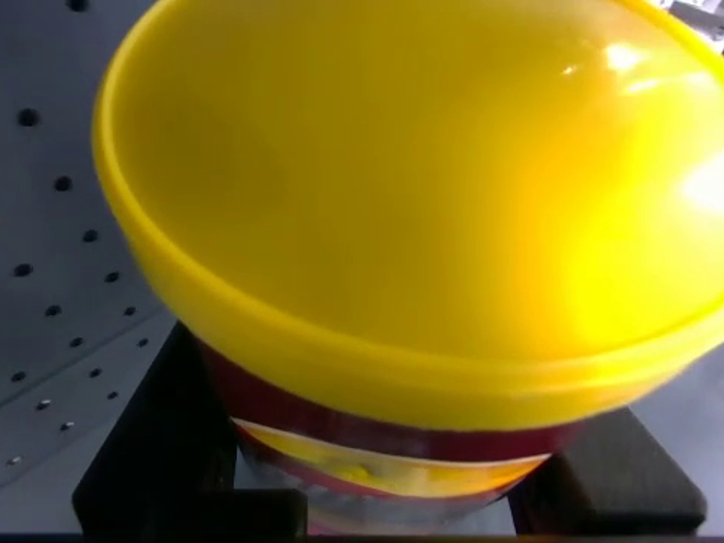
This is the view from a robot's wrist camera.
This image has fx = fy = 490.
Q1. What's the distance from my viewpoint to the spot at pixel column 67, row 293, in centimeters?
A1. roughly 19.6 cm

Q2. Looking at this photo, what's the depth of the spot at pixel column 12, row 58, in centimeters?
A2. roughly 14.4 cm

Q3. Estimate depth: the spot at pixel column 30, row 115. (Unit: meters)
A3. roughly 0.156 m

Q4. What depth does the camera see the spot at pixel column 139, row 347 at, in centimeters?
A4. roughly 24.0 cm

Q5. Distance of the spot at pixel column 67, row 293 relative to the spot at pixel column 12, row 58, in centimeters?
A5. roughly 9.2 cm

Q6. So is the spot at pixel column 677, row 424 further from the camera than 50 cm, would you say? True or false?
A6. false

